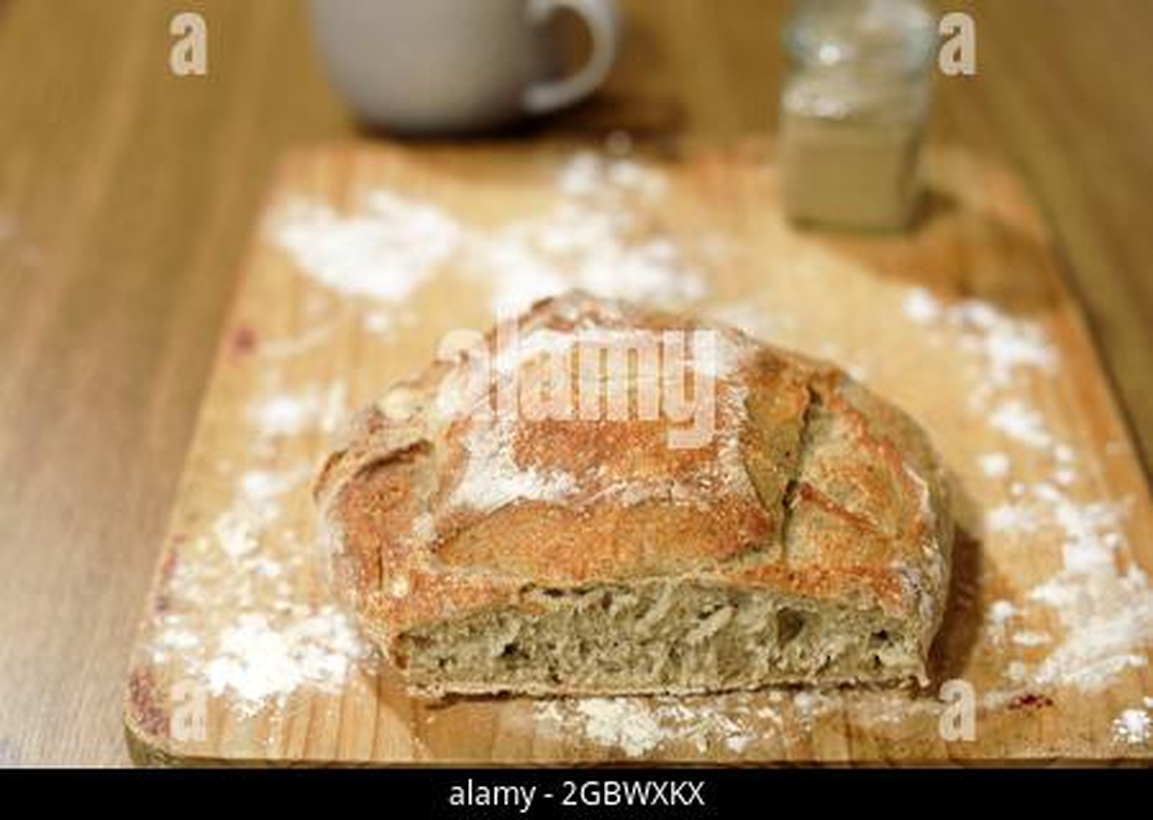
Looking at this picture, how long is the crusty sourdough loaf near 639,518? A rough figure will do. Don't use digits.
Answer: Twenty centimetres
